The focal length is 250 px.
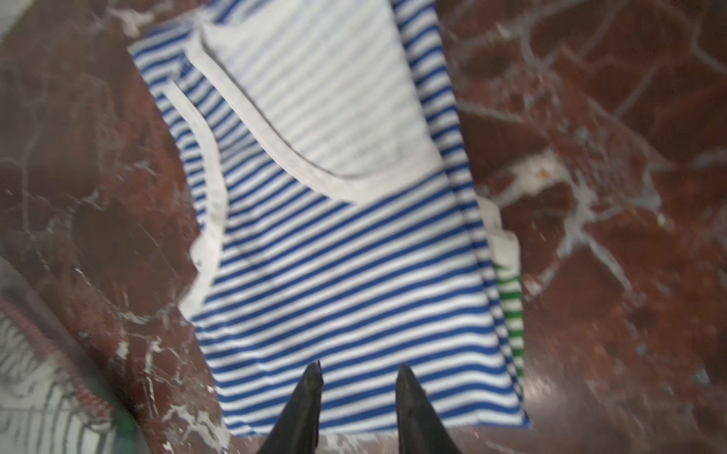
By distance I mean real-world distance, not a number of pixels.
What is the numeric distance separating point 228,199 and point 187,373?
16.5cm

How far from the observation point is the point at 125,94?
23.7cm

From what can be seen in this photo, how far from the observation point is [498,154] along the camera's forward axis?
0.141 meters

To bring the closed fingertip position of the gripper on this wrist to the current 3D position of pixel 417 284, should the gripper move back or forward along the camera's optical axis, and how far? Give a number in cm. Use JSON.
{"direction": "forward", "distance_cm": 4.1}

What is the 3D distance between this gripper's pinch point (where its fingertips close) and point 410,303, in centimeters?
5.5

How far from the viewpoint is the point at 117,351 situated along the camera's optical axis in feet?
0.871

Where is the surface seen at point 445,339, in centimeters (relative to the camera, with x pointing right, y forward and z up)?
(4.8, 13.6, -5.5)

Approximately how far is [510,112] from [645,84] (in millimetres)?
56

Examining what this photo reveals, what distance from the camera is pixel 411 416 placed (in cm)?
6.9

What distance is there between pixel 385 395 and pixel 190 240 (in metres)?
0.194

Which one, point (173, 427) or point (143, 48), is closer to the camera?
point (143, 48)

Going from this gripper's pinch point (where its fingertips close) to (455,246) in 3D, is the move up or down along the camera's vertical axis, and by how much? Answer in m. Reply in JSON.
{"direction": "up", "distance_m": 0.042}

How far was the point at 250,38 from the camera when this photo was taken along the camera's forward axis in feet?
0.545

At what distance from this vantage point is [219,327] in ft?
0.582

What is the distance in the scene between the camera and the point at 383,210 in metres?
0.141

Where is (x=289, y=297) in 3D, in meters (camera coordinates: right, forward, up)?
(-0.042, 0.164, -0.042)

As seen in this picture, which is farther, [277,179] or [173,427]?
[173,427]

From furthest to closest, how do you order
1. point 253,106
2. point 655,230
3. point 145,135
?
1. point 145,135
2. point 253,106
3. point 655,230

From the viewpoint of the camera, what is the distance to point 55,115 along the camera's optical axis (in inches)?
10.86

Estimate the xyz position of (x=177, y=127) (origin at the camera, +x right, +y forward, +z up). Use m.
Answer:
(-0.134, 0.192, 0.071)

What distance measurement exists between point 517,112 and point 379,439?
0.208 metres

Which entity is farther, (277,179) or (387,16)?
(277,179)

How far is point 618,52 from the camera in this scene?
0.402 ft

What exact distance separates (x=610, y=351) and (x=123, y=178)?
38.6cm

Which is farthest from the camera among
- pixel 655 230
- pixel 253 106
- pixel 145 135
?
pixel 145 135

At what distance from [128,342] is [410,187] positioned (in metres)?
0.314

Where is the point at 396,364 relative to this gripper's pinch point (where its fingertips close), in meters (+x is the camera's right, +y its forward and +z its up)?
(0.023, 0.050, -0.022)
